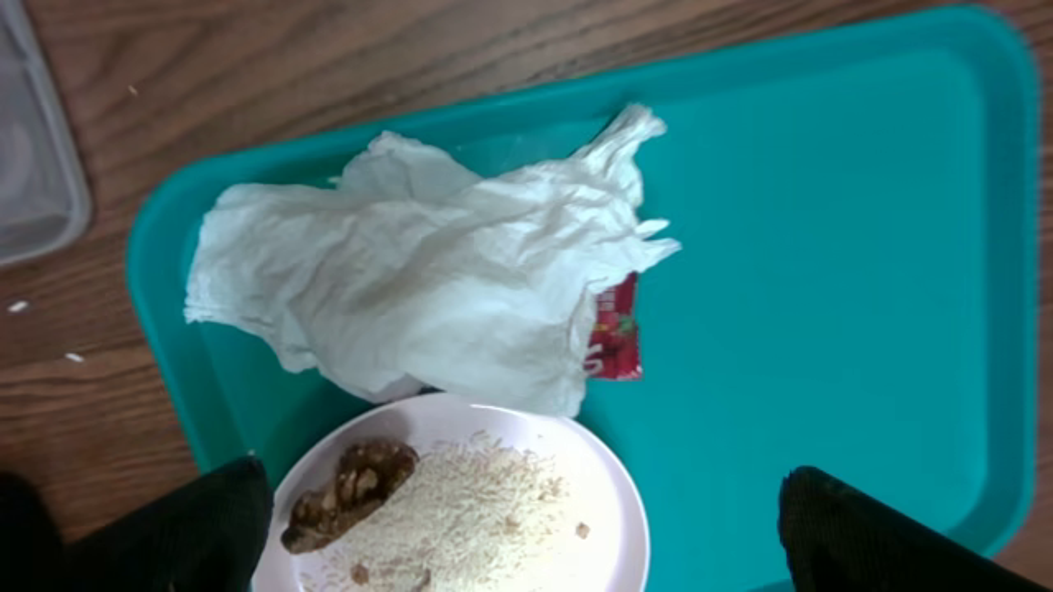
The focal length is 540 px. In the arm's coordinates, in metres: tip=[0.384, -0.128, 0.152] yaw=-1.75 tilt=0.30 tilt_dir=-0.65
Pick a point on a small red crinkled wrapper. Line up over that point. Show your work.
Small red crinkled wrapper: at (612, 362)
Spot straight below the gripper: (488, 335)
Gap right in the image ≈ 0.053 m
Gap up in the image ≈ -0.018 m
Image right, in the arm's axes = (cos(yaw), sin(yaw)) = (cos(-1.75), sin(-1.75)) = (-0.178, -0.984)
Image up, in the arm's axes = (-sin(yaw), cos(yaw)) = (0.984, -0.178)
Move = gap right * image right + gap up * image up = 0.053 * (-0.178, -0.984) + (-0.018) * (0.984, -0.178) = (-0.027, -0.049) m
Goal = tip + move = (0.384, -0.128) + (-0.027, -0.049) = (0.357, -0.177) m
Distance to move = sqrt((-0.027)^2 + (-0.049)^2) = 0.056 m
Lined up to begin with (within 0.02 m)? 0.056 >= 0.02, so no
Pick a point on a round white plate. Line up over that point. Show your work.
Round white plate: at (430, 420)
Spot straight below the gripper: (488, 335)
Gap right in the image ≈ -0.025 m
Gap up in the image ≈ -0.053 m
Image right, in the arm's axes = (cos(yaw), sin(yaw)) = (cos(-1.75), sin(-1.75)) = (-0.178, -0.984)
Image up, in the arm's axes = (-sin(yaw), cos(yaw)) = (0.984, -0.178)
Move = gap right * image right + gap up * image up = -0.025 * (-0.178, -0.984) + (-0.053) * (0.984, -0.178) = (-0.048, 0.034) m
Goal = tip + move = (0.384, -0.128) + (-0.048, 0.034) = (0.336, -0.094) m
Distance to move = sqrt((-0.048)^2 + 0.034^2) = 0.059 m
Lined up to begin with (within 0.02 m)? 0.059 >= 0.02, so no
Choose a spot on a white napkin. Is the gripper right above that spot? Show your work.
White napkin: at (415, 277)
Spot straight below the gripper: (488, 335)
Gap right in the image ≈ -0.025 m
Gap up in the image ≈ 0.022 m
Image right, in the arm's axes = (cos(yaw), sin(yaw)) = (cos(-1.75), sin(-1.75)) = (-0.178, -0.984)
Image up, in the arm's axes = (-sin(yaw), cos(yaw)) = (0.984, -0.178)
Move = gap right * image right + gap up * image up = -0.025 * (-0.178, -0.984) + 0.022 * (0.984, -0.178) = (0.026, 0.021) m
Goal = tip + move = (0.384, -0.128) + (0.026, 0.021) = (0.410, -0.107) m
Distance to move = sqrt(0.026^2 + 0.021^2) = 0.033 m
Lined up (within 0.02 m)? 0.033 >= 0.02, so no
